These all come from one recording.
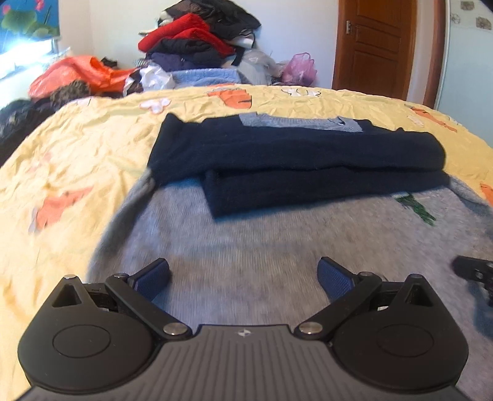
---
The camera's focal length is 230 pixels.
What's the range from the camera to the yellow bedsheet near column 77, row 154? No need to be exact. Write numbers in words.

twenty-eight centimetres

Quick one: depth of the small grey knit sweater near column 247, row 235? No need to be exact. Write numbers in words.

sixteen centimetres

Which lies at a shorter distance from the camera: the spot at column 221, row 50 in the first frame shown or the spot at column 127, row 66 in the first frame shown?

the spot at column 221, row 50 in the first frame shown

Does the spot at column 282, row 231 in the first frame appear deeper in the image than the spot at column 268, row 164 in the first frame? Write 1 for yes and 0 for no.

0

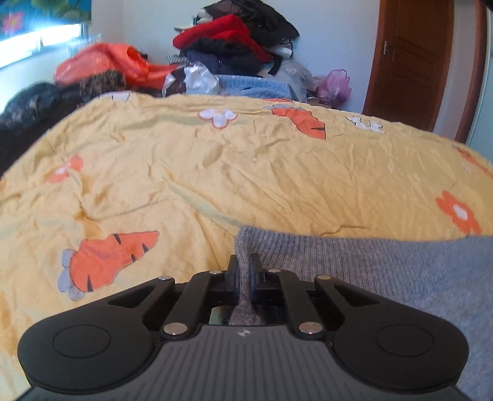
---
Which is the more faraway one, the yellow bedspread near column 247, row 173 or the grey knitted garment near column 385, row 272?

the yellow bedspread

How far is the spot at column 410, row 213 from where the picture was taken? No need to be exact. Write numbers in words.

twenty-two centimetres

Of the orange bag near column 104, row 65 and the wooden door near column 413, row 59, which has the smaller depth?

the orange bag

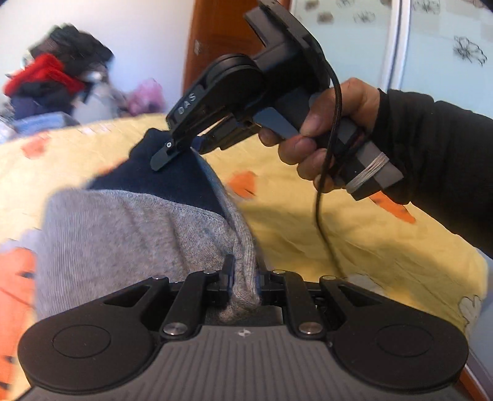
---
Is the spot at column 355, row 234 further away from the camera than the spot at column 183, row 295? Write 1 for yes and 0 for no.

1

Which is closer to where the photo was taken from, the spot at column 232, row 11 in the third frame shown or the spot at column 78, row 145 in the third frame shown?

the spot at column 78, row 145 in the third frame shown

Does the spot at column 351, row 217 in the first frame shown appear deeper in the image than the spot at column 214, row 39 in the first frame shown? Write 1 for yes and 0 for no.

0

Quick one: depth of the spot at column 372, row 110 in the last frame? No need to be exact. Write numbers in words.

fourteen centimetres

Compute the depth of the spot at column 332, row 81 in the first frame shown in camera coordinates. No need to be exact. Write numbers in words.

one hundred ninety-four centimetres

